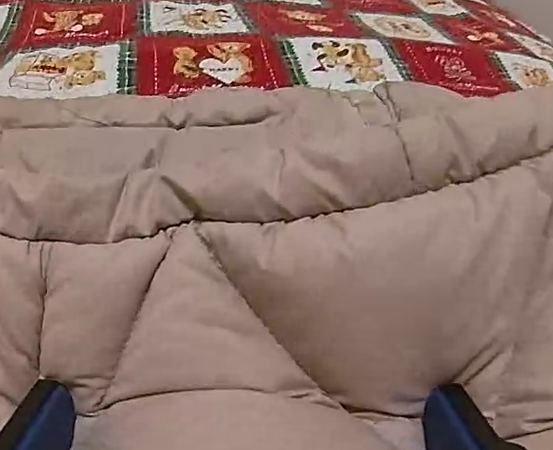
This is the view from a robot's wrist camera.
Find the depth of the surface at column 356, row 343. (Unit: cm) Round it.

Around 12 centimeters.

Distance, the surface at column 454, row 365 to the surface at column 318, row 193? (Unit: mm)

I'd say 56 millimeters.

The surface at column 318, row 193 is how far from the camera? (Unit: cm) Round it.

It's about 13 centimeters away.

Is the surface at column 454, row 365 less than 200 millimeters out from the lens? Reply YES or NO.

YES

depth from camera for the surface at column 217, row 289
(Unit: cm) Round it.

It's about 12 centimeters away.

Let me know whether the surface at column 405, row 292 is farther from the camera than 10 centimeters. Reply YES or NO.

YES

